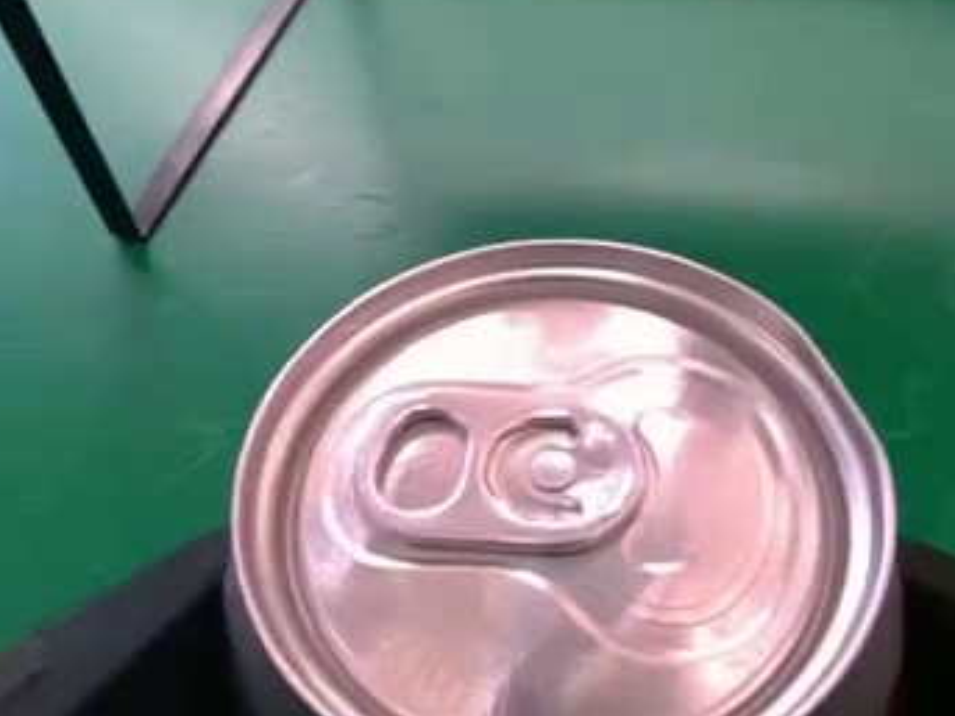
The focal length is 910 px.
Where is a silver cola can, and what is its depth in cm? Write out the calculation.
Position in the image: (563, 597)
Opposite edges: (229, 578), (895, 578)
Apparent size = 895 - 229 = 666 px
True size ≈ 5.6 cm
Distance from the camera = focal length × true size / apparent size = 910 × 5.6 / 666 = 7.7 cm
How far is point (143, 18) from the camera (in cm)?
36.4
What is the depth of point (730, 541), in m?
0.08
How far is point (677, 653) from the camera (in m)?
0.07
